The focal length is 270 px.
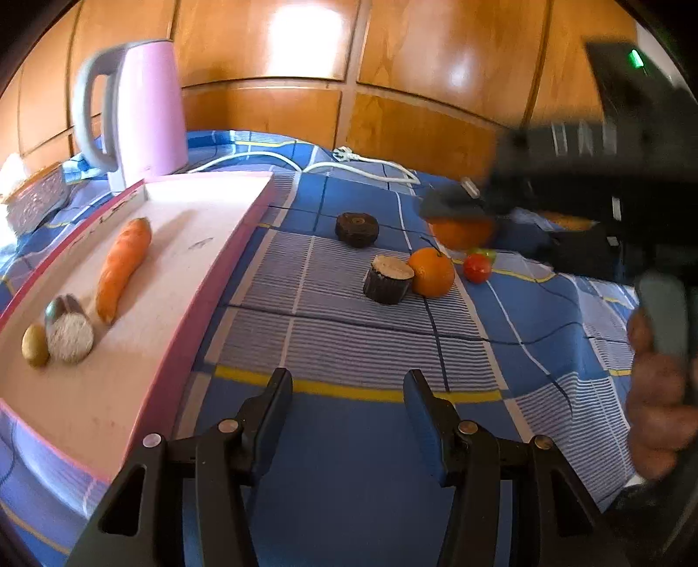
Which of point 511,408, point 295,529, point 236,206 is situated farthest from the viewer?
point 236,206

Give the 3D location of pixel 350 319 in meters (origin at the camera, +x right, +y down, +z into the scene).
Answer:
(0.003, 0.010, 0.165)

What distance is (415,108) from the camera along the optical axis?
15.72 inches

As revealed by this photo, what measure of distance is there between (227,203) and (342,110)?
1.060 feet

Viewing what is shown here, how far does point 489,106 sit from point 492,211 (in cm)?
50.8

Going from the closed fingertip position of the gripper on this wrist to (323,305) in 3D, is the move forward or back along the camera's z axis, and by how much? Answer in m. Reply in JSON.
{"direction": "forward", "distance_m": 0.040}

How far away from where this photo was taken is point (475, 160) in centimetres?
46.3

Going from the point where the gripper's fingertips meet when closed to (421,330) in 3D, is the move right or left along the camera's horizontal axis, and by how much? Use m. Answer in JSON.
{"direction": "right", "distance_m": 0.049}

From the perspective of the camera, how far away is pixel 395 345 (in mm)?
157

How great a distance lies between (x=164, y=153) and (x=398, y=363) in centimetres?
39.6

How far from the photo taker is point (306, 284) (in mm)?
185

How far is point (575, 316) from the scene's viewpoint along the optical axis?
0.604 feet

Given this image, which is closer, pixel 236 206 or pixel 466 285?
pixel 466 285

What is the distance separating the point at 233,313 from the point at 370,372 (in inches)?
3.43

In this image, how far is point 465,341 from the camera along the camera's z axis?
170 mm

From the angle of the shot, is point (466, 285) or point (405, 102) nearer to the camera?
point (466, 285)

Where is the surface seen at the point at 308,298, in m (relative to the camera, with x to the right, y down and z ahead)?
(-0.025, -0.003, 0.174)

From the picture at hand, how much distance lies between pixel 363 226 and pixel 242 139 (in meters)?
0.37

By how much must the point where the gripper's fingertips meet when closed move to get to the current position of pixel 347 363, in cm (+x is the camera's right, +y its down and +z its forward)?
(0.1, -0.3, 1.1)

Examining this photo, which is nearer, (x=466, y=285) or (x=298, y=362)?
(x=298, y=362)

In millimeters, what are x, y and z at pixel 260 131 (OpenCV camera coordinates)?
(-167, -335, 424)

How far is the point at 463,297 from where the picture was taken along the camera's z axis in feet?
0.69

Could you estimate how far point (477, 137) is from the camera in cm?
42.8

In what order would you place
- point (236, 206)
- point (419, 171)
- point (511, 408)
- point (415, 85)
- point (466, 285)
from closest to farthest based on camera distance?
point (511, 408) < point (466, 285) < point (236, 206) < point (415, 85) < point (419, 171)

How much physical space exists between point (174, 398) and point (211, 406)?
18mm

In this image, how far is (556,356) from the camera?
15.2 cm

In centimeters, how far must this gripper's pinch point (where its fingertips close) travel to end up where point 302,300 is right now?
6.2
